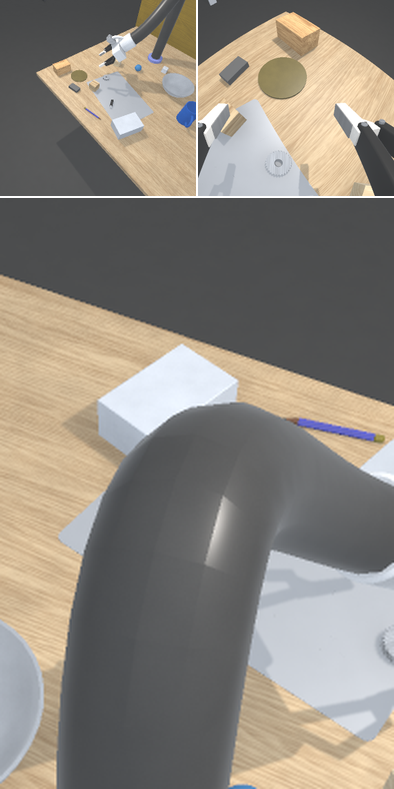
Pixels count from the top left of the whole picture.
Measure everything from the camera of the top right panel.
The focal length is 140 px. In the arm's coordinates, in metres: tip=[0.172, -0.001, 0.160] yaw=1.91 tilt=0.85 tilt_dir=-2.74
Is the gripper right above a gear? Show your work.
Gear: pixel (275, 168)
Where the gripper would land, going straight down: (287, 134)
Gap right in the image ≈ -0.016 m
Gap up in the image ≈ -0.053 m
Image right, in the arm's axes = (cos(yaw), sin(yaw)) = (cos(1.91), sin(1.91)) = (-0.333, 0.943)
Image up, in the arm's axes = (-sin(yaw), cos(yaw)) = (-0.943, -0.333)
Move = gap right * image right + gap up * image up = -0.016 * (-0.333, 0.943) + (-0.053) * (-0.943, -0.333) = (0.055, 0.003) m
Target = tip + move = (0.172, -0.001) + (0.055, 0.003) = (0.227, 0.002) m
Length of the move = sqrt(0.055^2 + 0.003^2) = 0.055 m
Lined up (within 0.02 m)? 0.055 >= 0.02, so no
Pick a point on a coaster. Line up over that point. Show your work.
Coaster: pixel (282, 77)
Where the gripper would land, going straight down: (287, 134)
Gap right in the image ≈ -0.006 m
Gap up in the image ≈ 0.102 m
Image right, in the arm's axes = (cos(yaw), sin(yaw)) = (cos(1.91), sin(1.91)) = (-0.333, 0.943)
Image up, in the arm's axes = (-sin(yaw), cos(yaw)) = (-0.943, -0.333)
Move = gap right * image right + gap up * image up = -0.006 * (-0.333, 0.943) + 0.102 * (-0.943, -0.333) = (-0.094, -0.040) m
Target = tip + move = (0.172, -0.001) + (-0.094, -0.040) = (0.078, -0.041) m
Length of the move = sqrt((-0.094)^2 + (-0.040)^2) = 0.102 m
Lined up already (within 0.02 m)? 0.102 >= 0.02, so no
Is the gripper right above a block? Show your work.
Block: pixel (233, 121)
Where the gripper would land, going straight down: (287, 134)
Gap right in the image ≈ -0.075 m
Gap up in the image ≈ 0.012 m
Image right, in the arm's axes = (cos(yaw), sin(yaw)) = (cos(1.91), sin(1.91)) = (-0.333, 0.943)
Image up, in the arm's axes = (-sin(yaw), cos(yaw)) = (-0.943, -0.333)
Move = gap right * image right + gap up * image up = -0.075 * (-0.333, 0.943) + 0.012 * (-0.943, -0.333) = (0.014, -0.075) m
Target = tip + move = (0.172, -0.001) + (0.014, -0.075) = (0.186, -0.076) m
Length of the move = sqrt(0.014^2 + (-0.075)^2) = 0.076 m
Lined up (within 0.02 m)? 0.076 >= 0.02, so no
